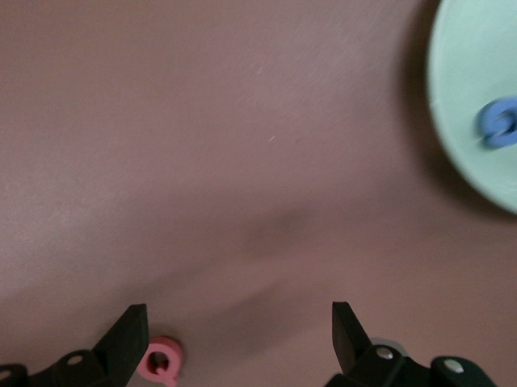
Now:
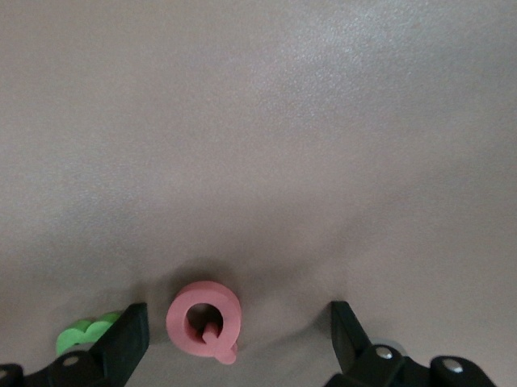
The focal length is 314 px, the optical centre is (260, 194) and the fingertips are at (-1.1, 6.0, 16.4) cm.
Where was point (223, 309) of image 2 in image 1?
[170, 356]
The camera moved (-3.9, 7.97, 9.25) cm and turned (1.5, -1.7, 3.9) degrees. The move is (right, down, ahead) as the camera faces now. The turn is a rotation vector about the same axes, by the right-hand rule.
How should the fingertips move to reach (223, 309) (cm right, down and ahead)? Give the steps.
In image 1: (170, 356)
Lens distortion: small
Corrected for the turn = (170, 356) rotated by (-1.5, 1.7, -3.9) degrees = (190, 371)
Shift in y = 371 - 309 = 62 px
Pixels from centre = 371 - 194 = 177 px
Depth = (focal length * move down - pixels from centre * move ahead) / shift = (314 * 7.97 - 177 * 9.25) / 62 = (2502.58 - 1637.25) / 62 = 865.33 / 62 = 14.0 cm
Right of the camera = (x - centre x) * depth / focal length = (223 - 260) * 14.0 / 314 = -1.6 cm
Down from the camera = (y - centre y) * depth / focal length = (309 - 194) * 14.0 / 314 = 5.1 cm
From the fingertips = (right, down, depth) - fingertips = (-1.6, 5.1, 14.0) - (-1.1, 6.0, 16.4) = (-0.5, -0.9, -2.4) cm
Between the fingers? maybe
